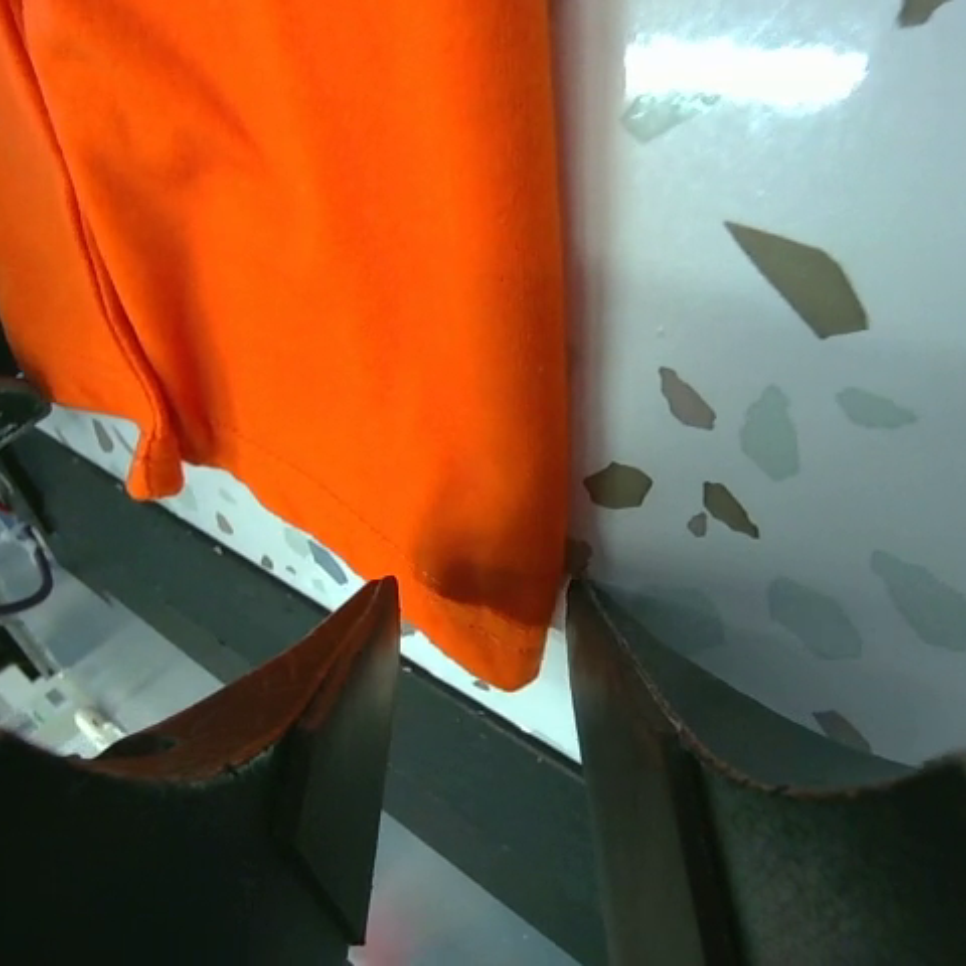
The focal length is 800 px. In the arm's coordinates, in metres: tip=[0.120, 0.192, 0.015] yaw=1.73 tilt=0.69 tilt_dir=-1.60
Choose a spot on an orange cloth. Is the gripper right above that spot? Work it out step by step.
Orange cloth: at (262, 222)
Where the gripper would land: (483, 590)
Gap right in the image ≈ -0.053 m
Gap up in the image ≈ 0.056 m
Image right, in the arm's axes = (cos(yaw), sin(yaw)) = (cos(1.73), sin(1.73)) = (-0.159, 0.987)
Image up, in the arm's axes = (-sin(yaw), cos(yaw)) = (-0.987, -0.159)
Move = gap right × image right + gap up × image up = -0.053 × (-0.159, 0.987) + 0.056 × (-0.987, -0.159) = (-0.047, -0.061) m
Target = tip + move = (0.120, 0.192) + (-0.047, -0.061) = (0.073, 0.131) m
Distance to move = √((-0.047)² + (-0.061)²) = 0.077 m
Lined up (within 0.02 m)? 0.077 ≥ 0.02, so no
